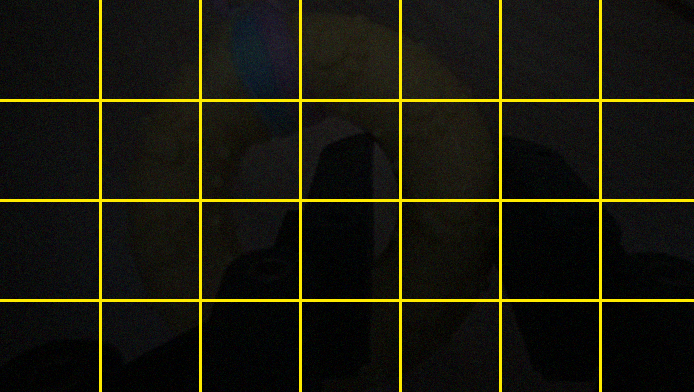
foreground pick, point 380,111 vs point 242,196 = point 380,111
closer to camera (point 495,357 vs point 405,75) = point 405,75
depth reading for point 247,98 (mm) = 94
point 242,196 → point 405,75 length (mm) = 98
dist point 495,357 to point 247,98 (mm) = 103
